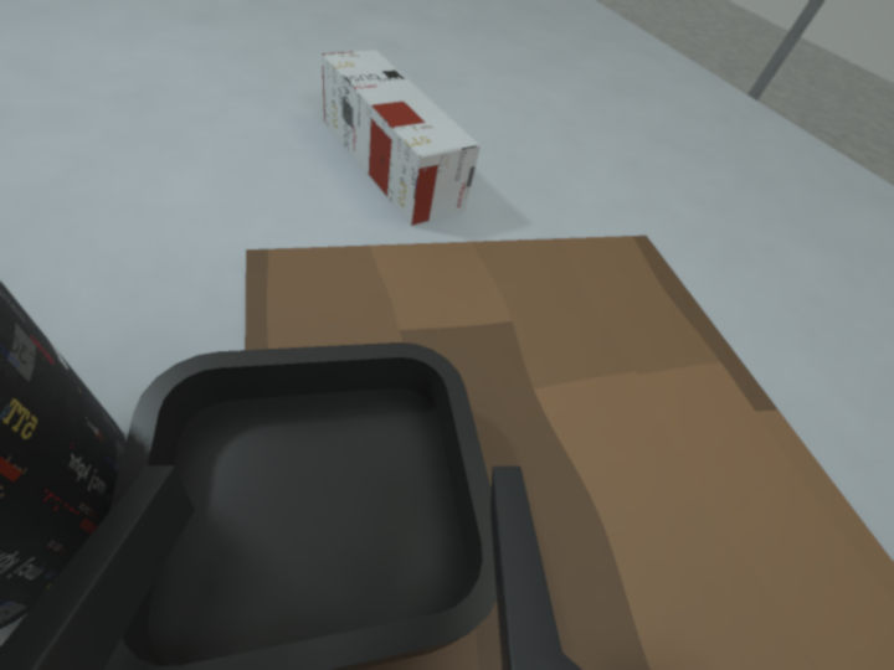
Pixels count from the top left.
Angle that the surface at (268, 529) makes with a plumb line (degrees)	90
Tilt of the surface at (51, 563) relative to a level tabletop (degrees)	90
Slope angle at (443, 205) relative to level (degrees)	90
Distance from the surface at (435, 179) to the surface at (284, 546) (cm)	18
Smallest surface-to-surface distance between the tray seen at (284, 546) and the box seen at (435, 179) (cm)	10
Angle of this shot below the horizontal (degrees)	50
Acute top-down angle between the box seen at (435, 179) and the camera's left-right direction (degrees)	57
